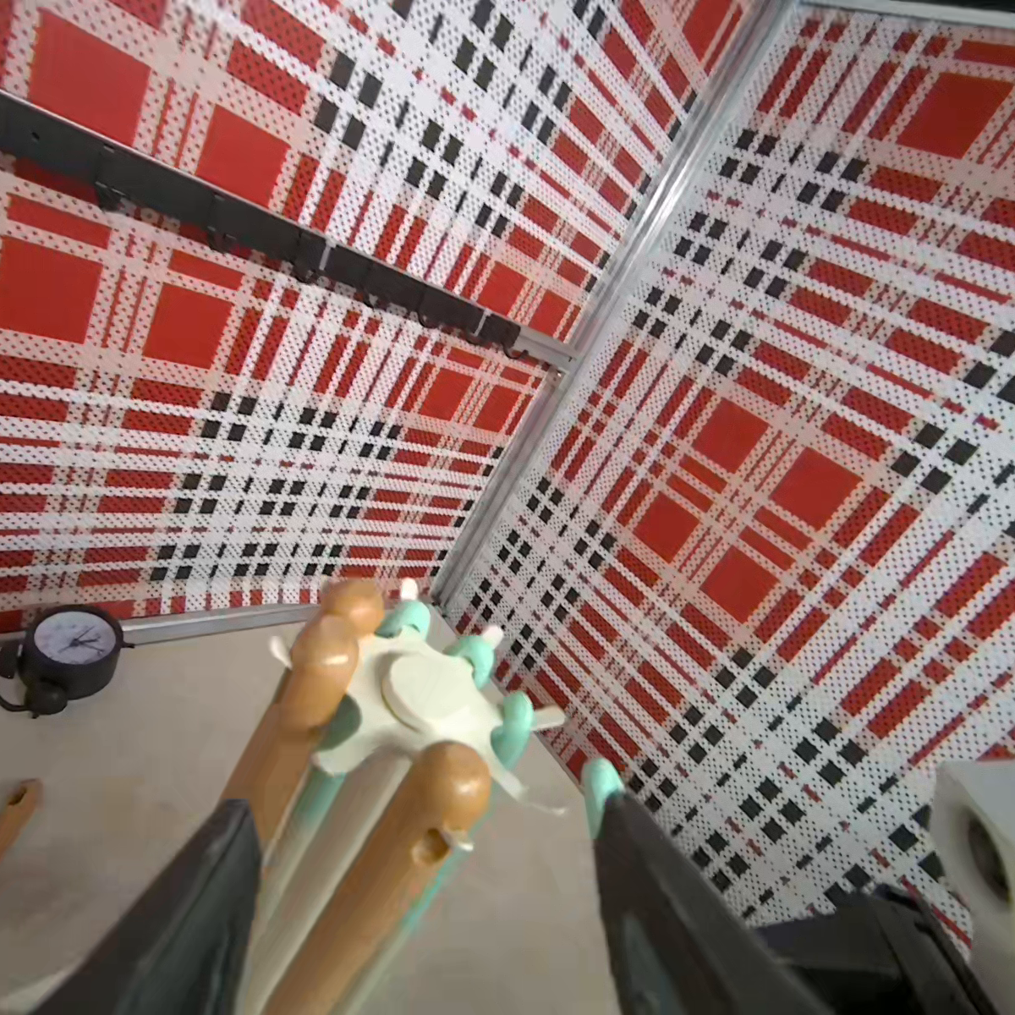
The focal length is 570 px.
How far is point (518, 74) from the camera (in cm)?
57.7
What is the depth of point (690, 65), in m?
0.709
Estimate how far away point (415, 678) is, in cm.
17.8
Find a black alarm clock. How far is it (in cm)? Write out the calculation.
Pixel: (63, 661)
Opposite edges: (27, 630), (87, 696)
Size in pixels = sqrt((87 - 27)**2 + (696 - 630)**2) = 89 px
Actual size ~ 8.3 cm
Distance from the camera = focal length * actual size / size in pixels = 570 * 8.3 / 89 = 53.2 cm
